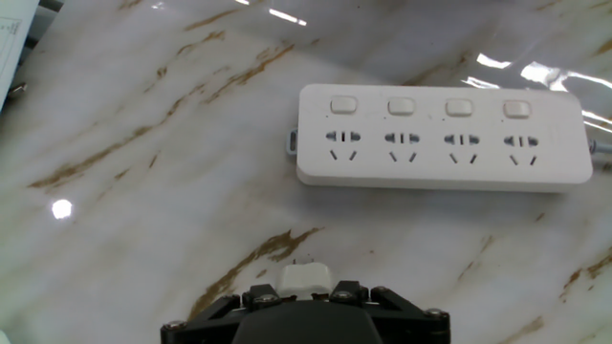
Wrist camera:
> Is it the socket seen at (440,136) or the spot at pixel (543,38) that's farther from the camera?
the spot at pixel (543,38)
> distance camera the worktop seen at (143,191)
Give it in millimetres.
~322 millimetres
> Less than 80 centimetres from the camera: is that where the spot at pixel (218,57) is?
yes
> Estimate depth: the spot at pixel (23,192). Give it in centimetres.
~32.1 centimetres
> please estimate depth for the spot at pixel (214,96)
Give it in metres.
~0.348 metres
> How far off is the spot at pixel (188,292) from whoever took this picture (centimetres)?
~30.2 centimetres
